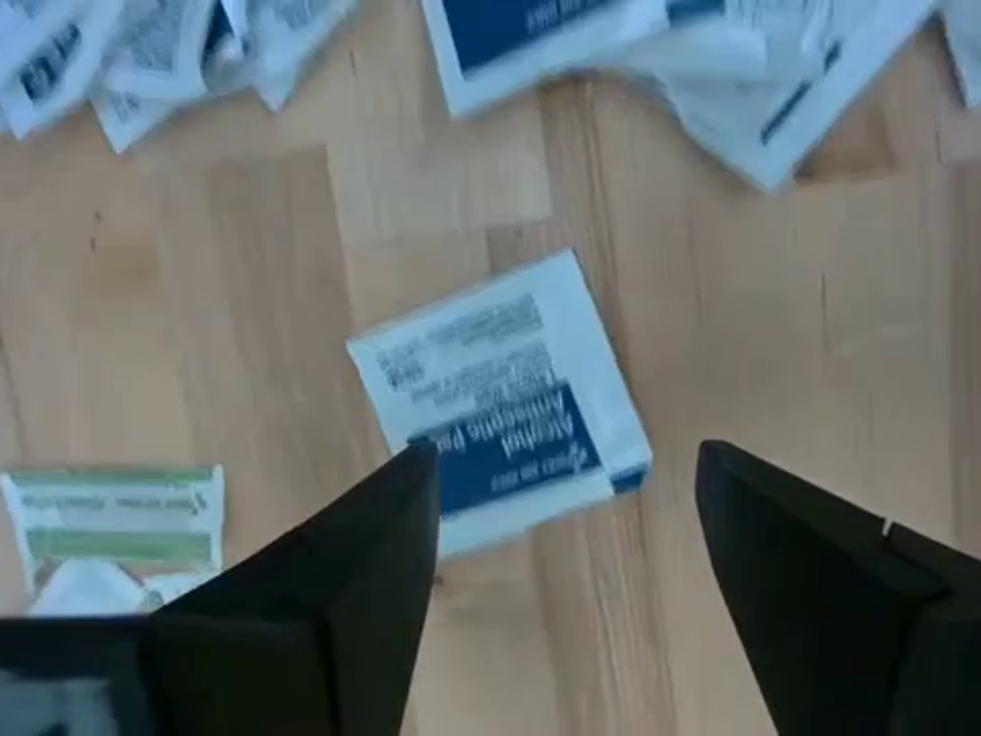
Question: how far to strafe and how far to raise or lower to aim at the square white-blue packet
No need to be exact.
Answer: left: 13 mm, up: 2 mm

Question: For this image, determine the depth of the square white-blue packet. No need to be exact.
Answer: 134 mm

